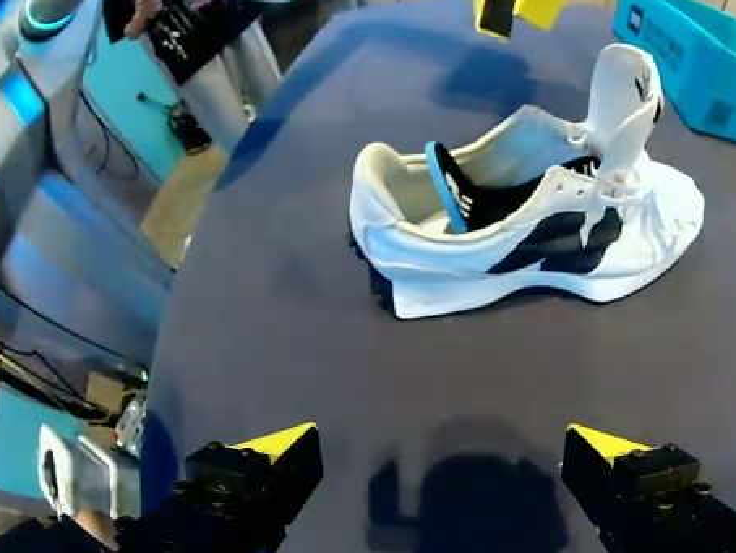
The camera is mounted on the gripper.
Distance from the point at (206, 261) to the point at (355, 545)?
a) 31.9 cm
b) 49.2 cm
a)
Looking at this photo, is the point at (516, 516) farther from the camera than the point at (237, 263)?
a) Yes
b) No
b)
Could you estimate how far the point at (480, 537) is from the camera?
a) 6.3 cm
b) 16.7 cm
c) 10.3 cm
b)
What's the straight distance from the point at (216, 422) over to the point at (237, 263)?
a) 16.0 cm
b) 8.8 cm
a)
Need to know if the point at (355, 545) is further from the camera than the point at (158, 344).
a) No
b) Yes
a)
distance the point at (158, 344) and the point at (480, 537)
a) 150.6 cm
b) 18.1 cm
c) 36.7 cm
d) 74.3 cm
c)
Estimate depth: the point at (206, 261).
a) 13.3 cm
b) 22.0 cm
c) 36.4 cm
c)
How much distance separates the camera from the point at (216, 422)?
a) 18.8 cm
b) 26.7 cm
b)
